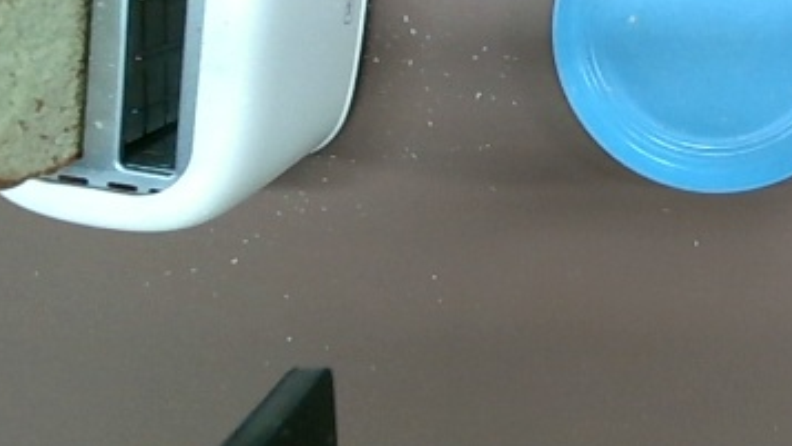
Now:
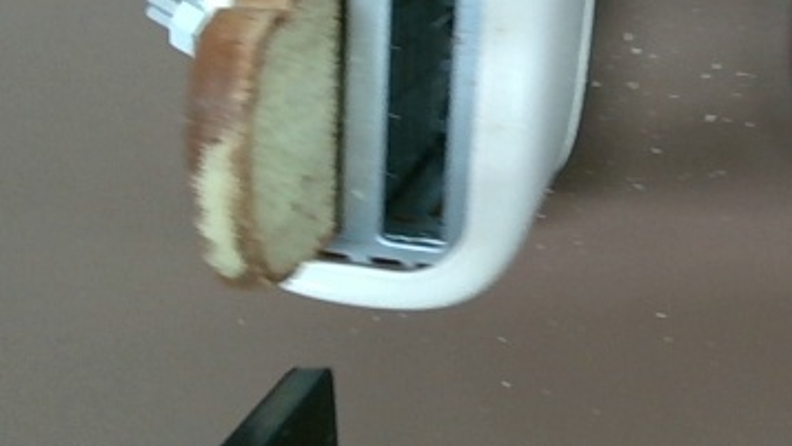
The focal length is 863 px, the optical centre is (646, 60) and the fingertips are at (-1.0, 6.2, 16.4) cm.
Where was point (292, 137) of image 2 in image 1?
[20, 61]
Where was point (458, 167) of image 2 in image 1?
[187, 103]
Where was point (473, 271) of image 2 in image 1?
[199, 197]
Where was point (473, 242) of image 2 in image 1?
[198, 170]
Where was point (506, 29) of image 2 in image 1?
out of view
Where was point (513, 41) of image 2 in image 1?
out of view
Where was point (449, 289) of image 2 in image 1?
[177, 214]
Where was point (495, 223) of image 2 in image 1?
[220, 152]
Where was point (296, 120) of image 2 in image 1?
[26, 48]
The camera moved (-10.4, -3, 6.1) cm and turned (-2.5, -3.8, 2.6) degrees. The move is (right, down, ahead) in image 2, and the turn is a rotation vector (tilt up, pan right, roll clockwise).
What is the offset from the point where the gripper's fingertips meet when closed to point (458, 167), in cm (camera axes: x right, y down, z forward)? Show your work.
In image 1: (187, 103)
Lens distortion: small
Corrected for the turn = (187, 103) rotated by (2.5, 3.8, -2.6) degrees = (260, 83)
Shift in x = 260 − 458 = -198 px
Pixels from centre = 260 − 646 = -386 px
Depth = (focal length × move right − pixels from centre × move ahead) / shift = (863 × (-10.4) − (-386) × 6.1) / (-198) = (-8975.2 − (-2354.6)) / (-198) = -6620.6 / (-198) = 33.4 cm
Right of the camera = (x − centre x) × depth / focal length = (458 − 646) × 33.4 / 863 = -7.3 cm
Down from the camera = (y − centre y) × depth / focal length = (167 − 60) × 33.4 / 863 = 4.1 cm
Offset = (right, down, depth) − fingertips = (-7.3, 4.1, 33.4) − (-1.0, 6.2, 16.4) = (-6.3, -2.1, 17.0) cm
If I closed now, would that point be between the fingertips? no
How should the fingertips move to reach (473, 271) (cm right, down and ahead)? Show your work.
In image 1: (199, 197)
Lens distortion: small
Corrected for the turn = (199, 197) rotated by (2.5, 3.8, -2.6) degrees = (277, 173)
Shift in x = 277 − 473 = -196 px
Pixels from centre = 277 − 646 = -369 px
Depth = (focal length × move right − pixels from centre × move ahead) / shift = (863 × (-10.4) − (-369) × 6.1) / (-196) = (-8975.2 − (-2250.9)) / (-196) = -6724.3 / (-196) = 34.3 cm
Right of the camera = (x − centre x) × depth / focal length = (473 − 646) × 34.3 / 863 = -6.9 cm
Down from the camera = (y − centre y) × depth / focal length = (271 − 60) × 34.3 / 863 = 8.4 cm
Offset = (right, down, depth) − fingertips = (-6.9, 8.4, 34.3) − (-1.0, 6.2, 16.4) = (-5.9, 2.2, 17.9) cm
If I closed now, would that point be between the fingertips? no
